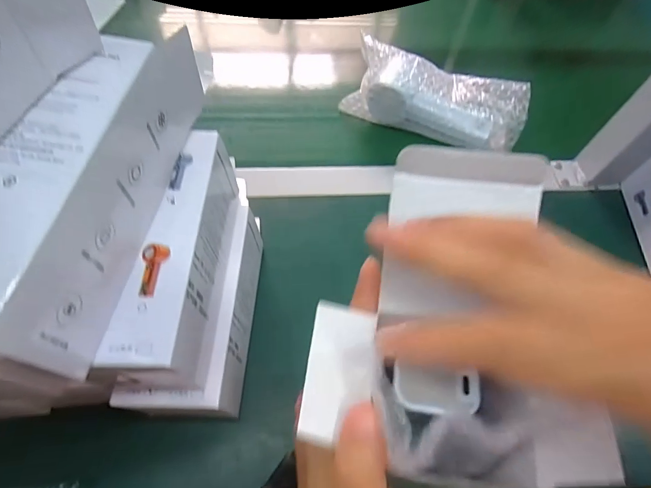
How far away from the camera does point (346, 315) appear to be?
0.638 ft

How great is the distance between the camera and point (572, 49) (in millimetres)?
788

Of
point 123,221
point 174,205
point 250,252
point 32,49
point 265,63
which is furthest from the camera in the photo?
point 265,63

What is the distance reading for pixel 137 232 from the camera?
22.0 centimetres

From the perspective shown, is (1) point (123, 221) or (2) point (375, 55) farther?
(2) point (375, 55)

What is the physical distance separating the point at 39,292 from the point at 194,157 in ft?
0.45

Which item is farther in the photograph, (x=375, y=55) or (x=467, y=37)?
(x=467, y=37)

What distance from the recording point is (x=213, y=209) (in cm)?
26.3

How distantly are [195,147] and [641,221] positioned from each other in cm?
45.8

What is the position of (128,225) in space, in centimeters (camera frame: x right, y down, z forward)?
(-10.6, -1.0, 20.9)

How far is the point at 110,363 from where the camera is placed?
19.7 centimetres

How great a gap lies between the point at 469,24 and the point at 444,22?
0.418ft

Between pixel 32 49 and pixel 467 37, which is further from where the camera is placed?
pixel 467 37

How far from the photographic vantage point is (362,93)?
46.0cm

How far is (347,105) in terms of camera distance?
484mm

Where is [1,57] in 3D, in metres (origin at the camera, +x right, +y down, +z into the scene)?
(-0.131, -0.075, 0.157)

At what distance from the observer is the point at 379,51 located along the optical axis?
442 millimetres

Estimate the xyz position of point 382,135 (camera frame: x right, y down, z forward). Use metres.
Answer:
(0.073, -0.141, 0.500)

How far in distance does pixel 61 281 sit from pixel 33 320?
0.02m

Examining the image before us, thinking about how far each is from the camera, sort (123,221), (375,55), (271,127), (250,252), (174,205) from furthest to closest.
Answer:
(271,127) > (375,55) > (250,252) > (174,205) > (123,221)

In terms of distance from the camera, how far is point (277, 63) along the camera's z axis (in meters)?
0.58

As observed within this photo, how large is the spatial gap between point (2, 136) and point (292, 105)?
37.4cm

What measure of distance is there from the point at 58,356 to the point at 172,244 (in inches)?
3.20
